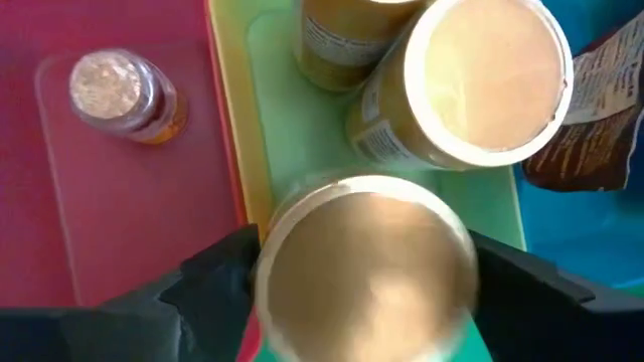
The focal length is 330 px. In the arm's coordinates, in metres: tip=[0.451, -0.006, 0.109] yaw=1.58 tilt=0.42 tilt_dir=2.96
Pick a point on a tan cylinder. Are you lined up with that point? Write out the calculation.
Tan cylinder: pixel (363, 266)
Going straight down, the gripper lands at: (356, 239)
Error right in the picture ≈ -0.003 m
Error up in the picture ≈ -0.004 m
Picture right, in the arm's axes = (cos(yaw), sin(yaw)) = (cos(1.58), sin(1.58)) = (-0.009, 1.000)
Picture up, in the arm's axes = (-sin(yaw), cos(yaw)) = (-1.000, -0.009)
Move = error right × picture right + error up × picture up = -0.003 × (-0.009, 1.000) + (-0.004) × (-1.000, -0.009) = (0.004, -0.003) m
New position = tip + move = (0.451, -0.006) + (0.004, -0.003) = (0.455, -0.009) m
Length of the move = √(0.004² + (-0.003)²) = 0.005 m
Lined up (within 0.02 m)? 0.005 < 0.02, so yes
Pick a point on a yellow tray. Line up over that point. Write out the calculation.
Yellow tray: pixel (264, 141)
Going straight down, the gripper lands at: (356, 239)
Error right in the picture ≈ -0.041 m
Error up in the picture ≈ 0.050 m
Picture right, in the arm's axes = (cos(yaw), sin(yaw)) = (cos(1.58), sin(1.58)) = (-0.009, 1.000)
Picture up, in the arm's axes = (-sin(yaw), cos(yaw)) = (-1.000, -0.009)
Move = error right × picture right + error up × picture up = -0.041 × (-0.009, 1.000) + 0.050 × (-1.000, -0.009) = (-0.050, -0.041) m
New position = tip + move = (0.451, -0.006) + (-0.050, -0.041) = (0.401, -0.047) m
Length of the move = √((-0.050)² + (-0.041)²) = 0.065 m
Already lined up (within 0.02 m)? 0.065 ≥ 0.02, so no
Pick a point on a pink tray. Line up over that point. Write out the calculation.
Pink tray: pixel (70, 191)
Going straight down, the gripper lands at: (356, 239)
Error right in the picture ≈ -0.156 m
Error up in the picture ≈ 0.018 m
Picture right, in the arm's axes = (cos(yaw), sin(yaw)) = (cos(1.58), sin(1.58)) = (-0.009, 1.000)
Picture up, in the arm's axes = (-sin(yaw), cos(yaw)) = (-1.000, -0.009)
Move = error right × picture right + error up × picture up = -0.156 × (-0.009, 1.000) + 0.018 × (-1.000, -0.009) = (-0.017, -0.156) m
New position = tip + move = (0.451, -0.006) + (-0.017, -0.156) = (0.434, -0.162) m
Length of the move = √((-0.017)² + (-0.156)²) = 0.157 m
Already lined up (within 0.02 m)? 0.157 ≥ 0.02, so no
